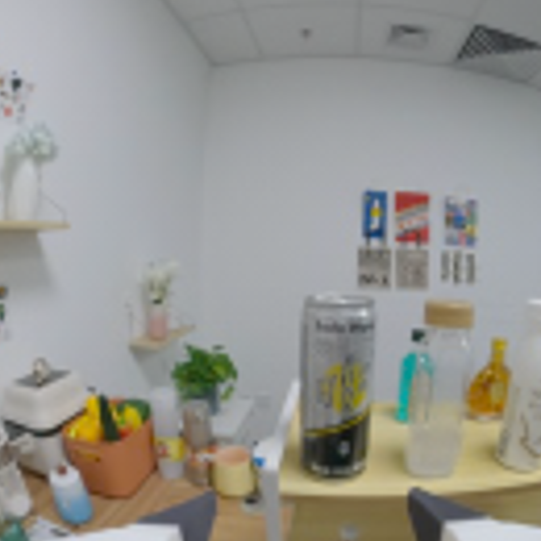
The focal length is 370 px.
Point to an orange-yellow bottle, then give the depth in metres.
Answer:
(493,380), 0.328 metres

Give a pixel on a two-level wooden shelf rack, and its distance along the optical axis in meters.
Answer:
(464, 476), 0.231 meters

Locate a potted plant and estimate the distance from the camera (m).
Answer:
(210,376), 1.415 m

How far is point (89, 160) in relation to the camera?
109.2cm

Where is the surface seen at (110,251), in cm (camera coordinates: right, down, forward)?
(-59.2, -8.4, 125.5)

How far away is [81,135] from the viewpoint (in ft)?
3.350

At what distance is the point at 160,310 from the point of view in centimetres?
144.7

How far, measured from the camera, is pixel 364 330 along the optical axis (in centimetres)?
24.0

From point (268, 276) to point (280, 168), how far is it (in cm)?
64.2

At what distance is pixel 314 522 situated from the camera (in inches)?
15.50

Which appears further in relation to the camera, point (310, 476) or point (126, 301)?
point (126, 301)

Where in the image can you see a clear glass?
(434, 443)

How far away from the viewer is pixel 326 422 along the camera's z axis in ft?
0.799

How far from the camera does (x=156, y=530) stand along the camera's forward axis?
7.9 cm

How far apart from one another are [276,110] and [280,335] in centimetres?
136.9

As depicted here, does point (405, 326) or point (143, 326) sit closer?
point (143, 326)

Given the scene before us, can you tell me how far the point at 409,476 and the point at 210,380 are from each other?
1251mm

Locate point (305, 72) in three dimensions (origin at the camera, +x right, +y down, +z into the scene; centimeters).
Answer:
(19.0, -126.5, 205.0)

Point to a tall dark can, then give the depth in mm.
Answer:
[339,384], 239 mm

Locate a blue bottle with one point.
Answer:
(414,372)

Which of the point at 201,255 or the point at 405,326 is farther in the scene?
the point at 201,255

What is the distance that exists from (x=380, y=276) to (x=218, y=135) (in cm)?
130.5

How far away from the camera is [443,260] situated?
1.925 m
